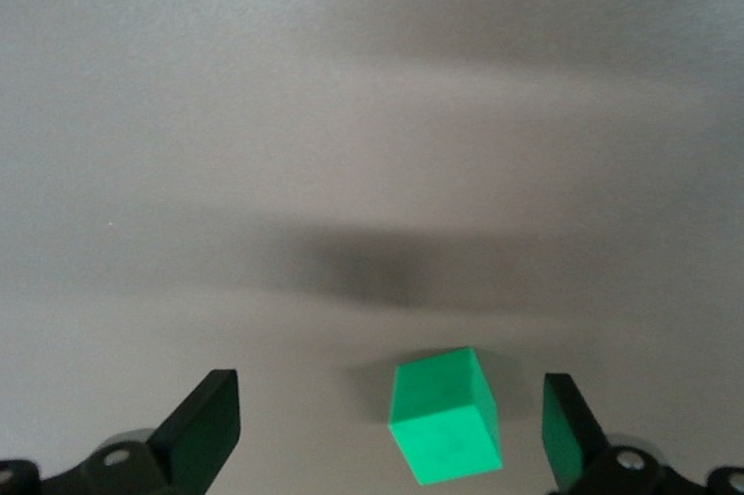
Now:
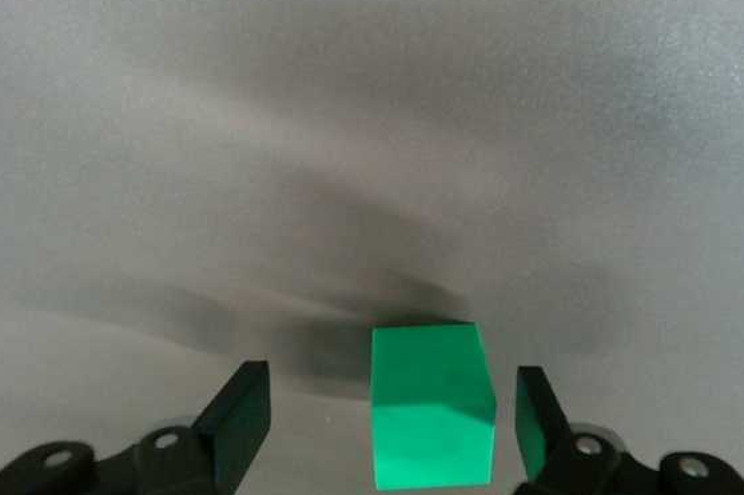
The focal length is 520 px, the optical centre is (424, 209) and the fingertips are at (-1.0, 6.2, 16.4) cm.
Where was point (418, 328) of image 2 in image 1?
[427, 360]
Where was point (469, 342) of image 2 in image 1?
[463, 362]
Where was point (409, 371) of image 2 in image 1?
[414, 393]
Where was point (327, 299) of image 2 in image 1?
[359, 346]
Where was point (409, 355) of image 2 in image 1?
[417, 380]
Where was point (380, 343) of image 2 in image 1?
[400, 376]
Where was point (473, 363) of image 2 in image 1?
[464, 378]
